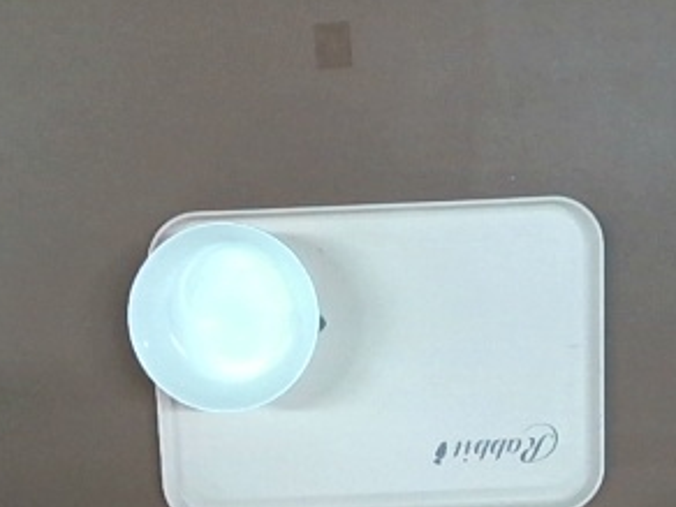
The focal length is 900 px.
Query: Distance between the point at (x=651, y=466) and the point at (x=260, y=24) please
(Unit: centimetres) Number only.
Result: 40.4
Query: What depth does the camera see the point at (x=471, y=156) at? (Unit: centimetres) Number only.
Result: 61.1
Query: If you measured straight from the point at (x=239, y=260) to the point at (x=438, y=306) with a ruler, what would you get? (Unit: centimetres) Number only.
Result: 13.9
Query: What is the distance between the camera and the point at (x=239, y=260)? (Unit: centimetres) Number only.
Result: 58.3
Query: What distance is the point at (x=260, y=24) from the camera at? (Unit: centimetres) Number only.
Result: 60.3
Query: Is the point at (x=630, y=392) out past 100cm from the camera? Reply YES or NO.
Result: NO
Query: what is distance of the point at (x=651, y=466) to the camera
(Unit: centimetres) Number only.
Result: 62.4
